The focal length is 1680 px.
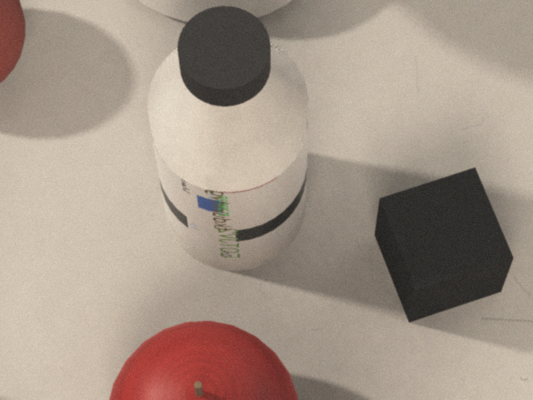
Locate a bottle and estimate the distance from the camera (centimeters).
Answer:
(231, 141), 55.9 centimeters

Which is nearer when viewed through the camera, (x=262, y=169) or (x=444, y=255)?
(x=262, y=169)

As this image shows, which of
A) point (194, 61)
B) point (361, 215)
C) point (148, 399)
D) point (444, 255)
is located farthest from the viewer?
point (361, 215)

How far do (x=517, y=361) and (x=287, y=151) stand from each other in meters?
0.14

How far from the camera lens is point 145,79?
2.253 ft

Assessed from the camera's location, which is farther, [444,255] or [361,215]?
[361,215]

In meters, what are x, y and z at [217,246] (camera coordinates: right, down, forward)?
(-0.018, 0.017, 0.632)

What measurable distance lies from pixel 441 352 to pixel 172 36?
0.567 feet

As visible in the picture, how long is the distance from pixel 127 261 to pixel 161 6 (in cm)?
10.8

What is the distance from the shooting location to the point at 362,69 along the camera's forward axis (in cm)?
68.8

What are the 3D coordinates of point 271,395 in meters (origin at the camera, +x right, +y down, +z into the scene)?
(0.002, 0.067, 0.580)

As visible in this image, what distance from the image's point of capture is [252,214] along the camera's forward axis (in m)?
0.60

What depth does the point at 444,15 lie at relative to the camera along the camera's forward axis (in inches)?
27.42

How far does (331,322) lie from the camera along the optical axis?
0.65 meters

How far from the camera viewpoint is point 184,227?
63.0cm

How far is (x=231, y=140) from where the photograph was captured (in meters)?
0.56

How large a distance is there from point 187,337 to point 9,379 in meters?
0.09

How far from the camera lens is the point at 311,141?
0.68 metres
